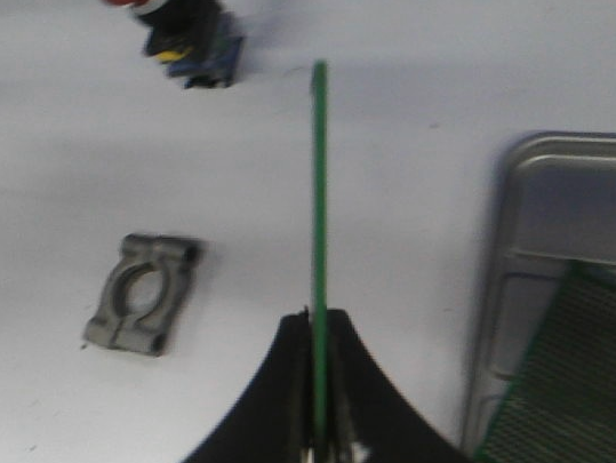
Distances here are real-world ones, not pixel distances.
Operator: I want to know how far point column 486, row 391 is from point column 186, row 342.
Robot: 13.0 cm
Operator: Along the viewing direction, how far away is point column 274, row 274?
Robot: 25.4 cm
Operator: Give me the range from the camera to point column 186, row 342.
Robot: 25.9 cm
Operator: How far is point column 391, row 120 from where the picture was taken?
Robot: 25.8 cm
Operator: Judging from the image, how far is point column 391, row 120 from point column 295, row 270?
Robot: 8.2 cm
